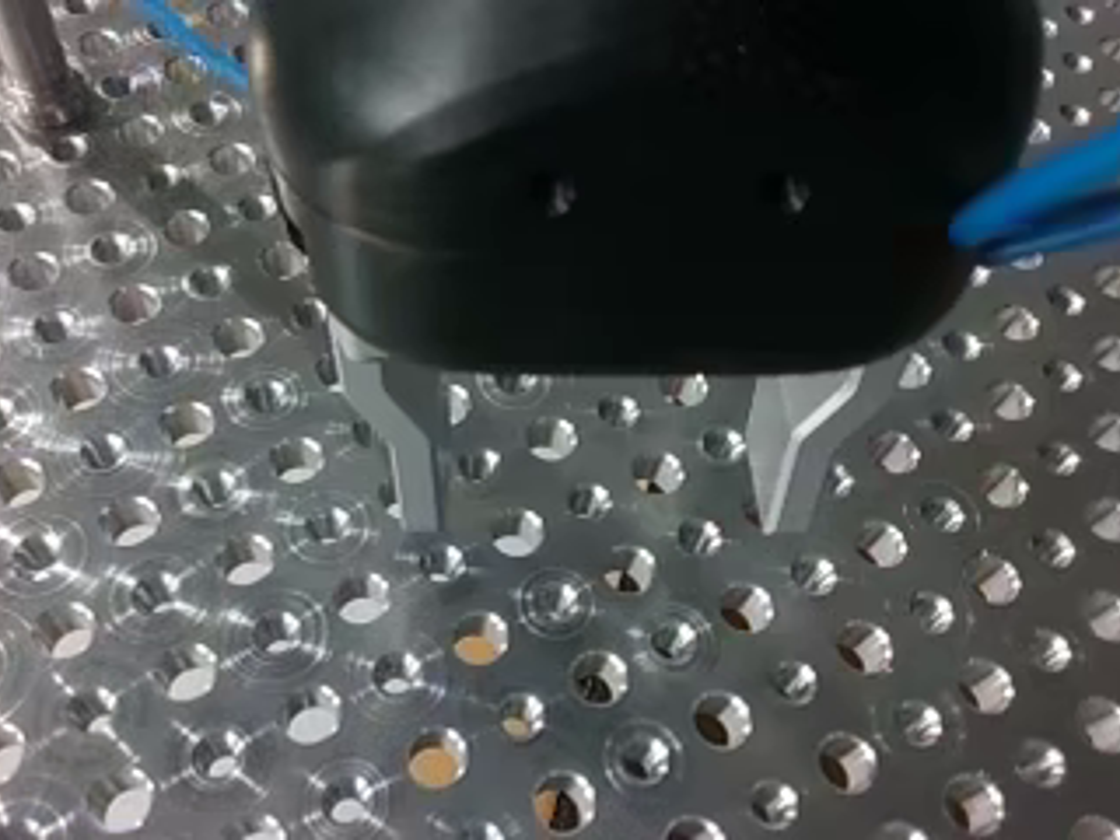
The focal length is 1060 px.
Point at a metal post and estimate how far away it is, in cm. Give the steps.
Position in the image: (43, 92)
Endpoints: (0, 69), (65, 53)
Apparent size = √((65 - 0)² + (69 - 53)²) = 67 px
Real size ≈ 1.2 cm
Distance = focal length · real size / apparent size = 1060 · 1.2 / 67 = 19.0 cm
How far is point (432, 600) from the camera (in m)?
0.173
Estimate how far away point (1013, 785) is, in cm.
16.7
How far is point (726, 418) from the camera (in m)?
0.197
